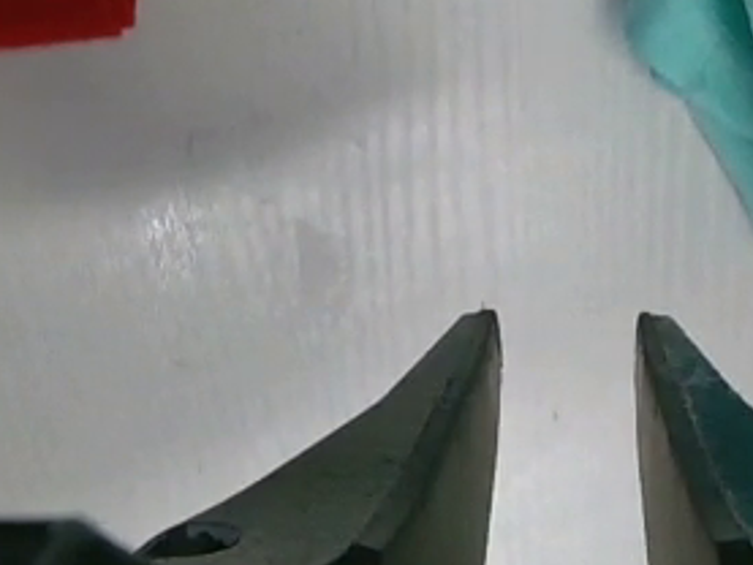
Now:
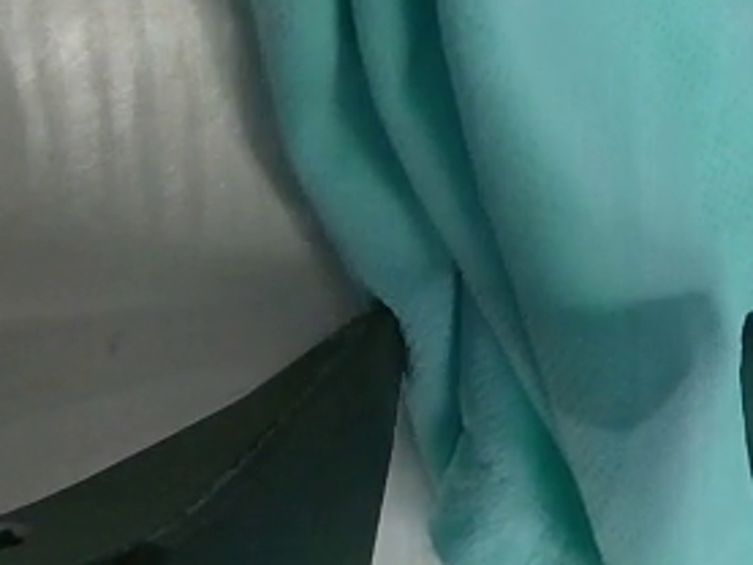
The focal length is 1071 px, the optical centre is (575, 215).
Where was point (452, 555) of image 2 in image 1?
[639, 39]
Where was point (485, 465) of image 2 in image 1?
out of view
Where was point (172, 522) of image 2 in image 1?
on the gripper
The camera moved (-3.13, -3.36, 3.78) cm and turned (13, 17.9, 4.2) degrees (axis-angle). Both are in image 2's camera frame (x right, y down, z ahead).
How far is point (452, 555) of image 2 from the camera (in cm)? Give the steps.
Same point in image 1: (639, 39)
Lens distortion: small
Without the rotation = (639, 39) rotated by (-13, -17.9, -4.2) degrees = (294, 292)
Shift in y = 292 - 555 = -263 px
Pixels from centre = 292 - 215 = 77 px
Depth = (focal length × move down - pixels from centre × move ahead) / shift = (1071 × (-3.36) - 77 × 3.78) / (-263) = (-3598.56 - 291.06) / (-263) = -3889.62 / (-263) = 14.8 cm
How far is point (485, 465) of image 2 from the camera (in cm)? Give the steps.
Same point in image 1: out of view, so can't triangulate
Depth by eye ≈ 14.3 cm
